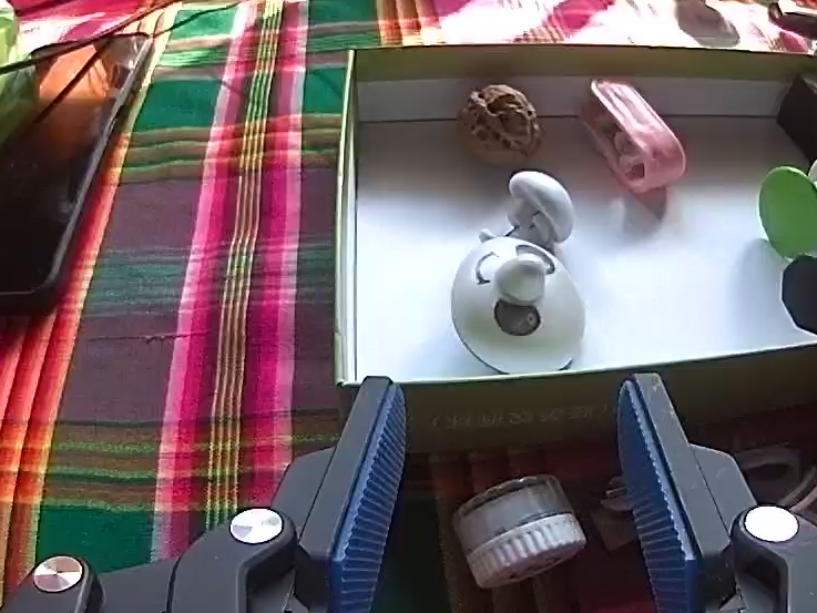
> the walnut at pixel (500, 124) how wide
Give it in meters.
about 0.028 meters
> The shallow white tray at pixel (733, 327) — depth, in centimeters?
about 21.0 centimeters
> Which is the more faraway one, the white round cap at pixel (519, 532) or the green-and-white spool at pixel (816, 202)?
the green-and-white spool
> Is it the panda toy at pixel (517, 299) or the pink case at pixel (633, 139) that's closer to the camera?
the panda toy
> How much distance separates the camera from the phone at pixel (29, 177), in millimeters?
about 219 millimeters
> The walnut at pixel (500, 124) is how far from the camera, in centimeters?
about 23.7 centimeters
